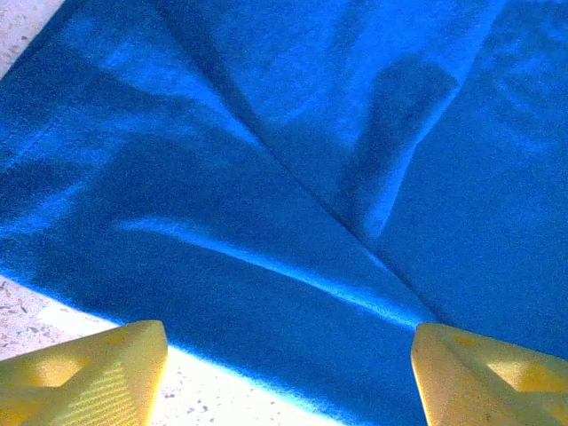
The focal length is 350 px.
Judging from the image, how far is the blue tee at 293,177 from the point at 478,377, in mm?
118
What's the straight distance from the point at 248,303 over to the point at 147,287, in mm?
48
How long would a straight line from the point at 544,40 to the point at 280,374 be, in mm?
259
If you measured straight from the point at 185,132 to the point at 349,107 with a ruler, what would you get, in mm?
80
